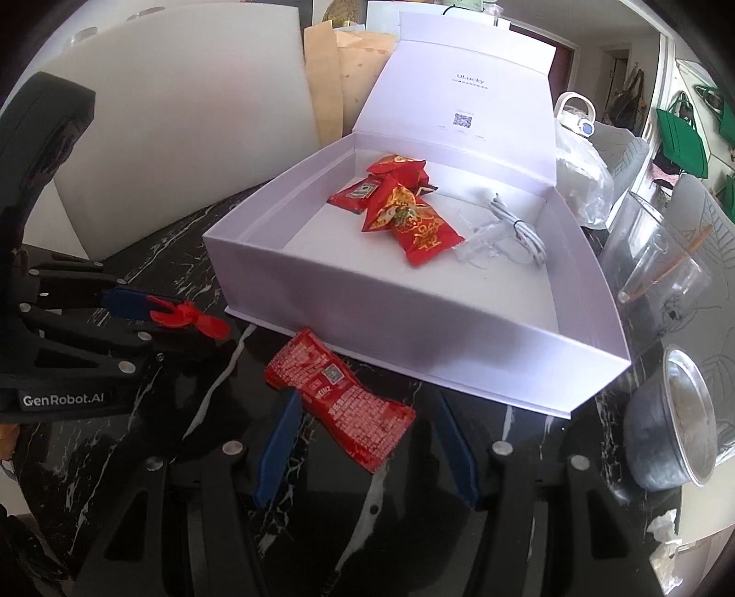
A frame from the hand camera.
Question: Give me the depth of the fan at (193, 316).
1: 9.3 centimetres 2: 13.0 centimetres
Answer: 2

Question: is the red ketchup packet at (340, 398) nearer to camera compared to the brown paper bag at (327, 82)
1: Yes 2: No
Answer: 1

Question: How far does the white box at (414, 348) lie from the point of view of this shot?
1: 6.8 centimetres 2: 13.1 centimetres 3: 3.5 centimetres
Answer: 2

